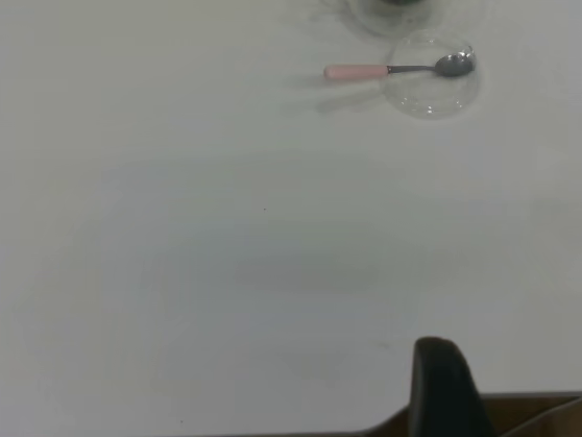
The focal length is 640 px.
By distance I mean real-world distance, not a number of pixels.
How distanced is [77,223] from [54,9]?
9.04 inches

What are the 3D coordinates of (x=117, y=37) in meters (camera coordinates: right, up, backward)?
(-0.158, 0.165, -0.595)

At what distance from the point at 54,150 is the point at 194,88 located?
12.8 centimetres

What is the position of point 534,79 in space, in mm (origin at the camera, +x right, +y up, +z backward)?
(212, 121, -559)

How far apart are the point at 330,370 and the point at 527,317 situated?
150 mm

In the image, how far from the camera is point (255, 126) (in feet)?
1.798

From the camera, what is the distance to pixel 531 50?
0.574 meters

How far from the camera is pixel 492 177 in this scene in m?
0.517

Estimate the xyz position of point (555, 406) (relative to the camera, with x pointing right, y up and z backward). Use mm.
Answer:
(447, -318, -1069)

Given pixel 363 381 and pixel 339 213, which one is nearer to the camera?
pixel 363 381

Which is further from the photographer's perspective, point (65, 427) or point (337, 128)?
point (337, 128)

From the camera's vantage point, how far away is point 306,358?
0.454m

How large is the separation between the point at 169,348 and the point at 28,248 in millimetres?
140

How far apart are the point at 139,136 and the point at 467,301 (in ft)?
0.984

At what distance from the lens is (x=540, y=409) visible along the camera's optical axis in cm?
106.6

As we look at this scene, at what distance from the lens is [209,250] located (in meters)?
0.495

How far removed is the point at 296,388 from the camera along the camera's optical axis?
1.456ft

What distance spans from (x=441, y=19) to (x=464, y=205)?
0.637ft

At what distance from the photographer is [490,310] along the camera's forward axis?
18.34 inches

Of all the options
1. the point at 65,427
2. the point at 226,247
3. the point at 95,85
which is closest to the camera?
the point at 65,427

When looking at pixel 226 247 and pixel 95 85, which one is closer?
pixel 226 247

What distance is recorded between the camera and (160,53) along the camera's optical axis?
23.07 inches

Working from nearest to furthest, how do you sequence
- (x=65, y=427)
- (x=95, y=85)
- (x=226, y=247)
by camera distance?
(x=65, y=427), (x=226, y=247), (x=95, y=85)
